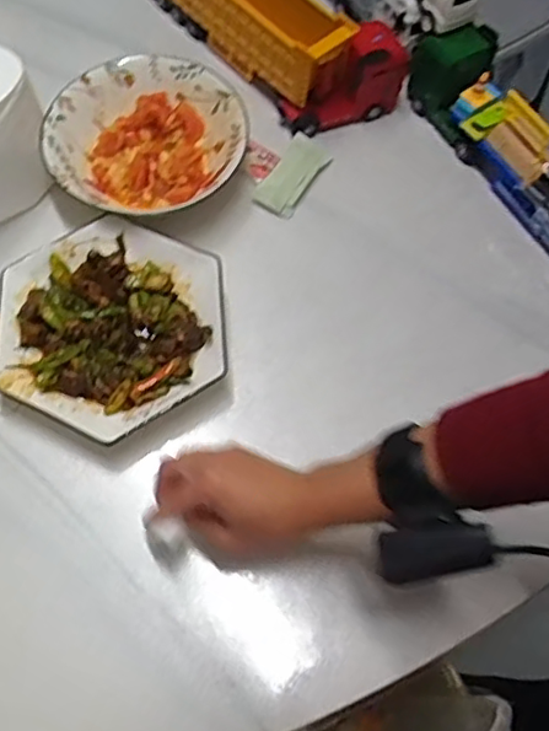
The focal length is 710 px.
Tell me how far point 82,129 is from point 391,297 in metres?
0.344

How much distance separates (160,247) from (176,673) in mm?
364

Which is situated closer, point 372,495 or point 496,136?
point 372,495

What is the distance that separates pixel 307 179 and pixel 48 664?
49.8 cm

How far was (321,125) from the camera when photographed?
2.429 ft

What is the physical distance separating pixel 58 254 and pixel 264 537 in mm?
323

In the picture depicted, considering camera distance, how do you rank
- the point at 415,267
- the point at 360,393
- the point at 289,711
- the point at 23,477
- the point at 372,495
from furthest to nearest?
the point at 415,267 > the point at 360,393 > the point at 23,477 > the point at 289,711 > the point at 372,495

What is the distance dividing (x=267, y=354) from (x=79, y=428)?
180 millimetres

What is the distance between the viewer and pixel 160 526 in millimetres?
515

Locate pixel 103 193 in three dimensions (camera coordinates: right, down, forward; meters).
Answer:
(-0.166, -0.167, 0.681)

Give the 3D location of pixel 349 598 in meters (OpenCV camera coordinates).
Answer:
(0.058, 0.185, 0.566)

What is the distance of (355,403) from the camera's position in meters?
0.633

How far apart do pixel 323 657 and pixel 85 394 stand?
28.4cm

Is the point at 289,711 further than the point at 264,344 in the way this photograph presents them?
No

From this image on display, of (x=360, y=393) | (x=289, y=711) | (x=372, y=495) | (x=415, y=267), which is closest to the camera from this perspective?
(x=372, y=495)

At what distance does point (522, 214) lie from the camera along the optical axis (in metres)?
0.702

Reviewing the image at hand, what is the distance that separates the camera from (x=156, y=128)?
0.711 m

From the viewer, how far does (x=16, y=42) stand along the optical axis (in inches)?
31.02

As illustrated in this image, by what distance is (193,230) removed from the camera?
689 mm

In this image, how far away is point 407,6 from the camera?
724mm

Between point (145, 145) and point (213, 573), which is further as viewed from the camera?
point (145, 145)

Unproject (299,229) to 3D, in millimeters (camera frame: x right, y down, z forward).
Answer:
(22, -132, 702)

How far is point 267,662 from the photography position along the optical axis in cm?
53.7
